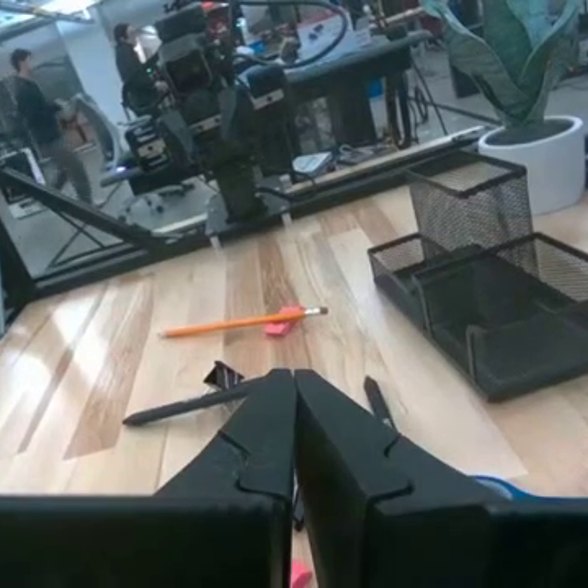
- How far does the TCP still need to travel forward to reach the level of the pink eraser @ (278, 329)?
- The pink eraser @ (278, 329) is 0.348m ahead.
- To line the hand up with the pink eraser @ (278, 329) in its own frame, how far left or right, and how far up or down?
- You'd move 0.022m to the right and 0.142m down.
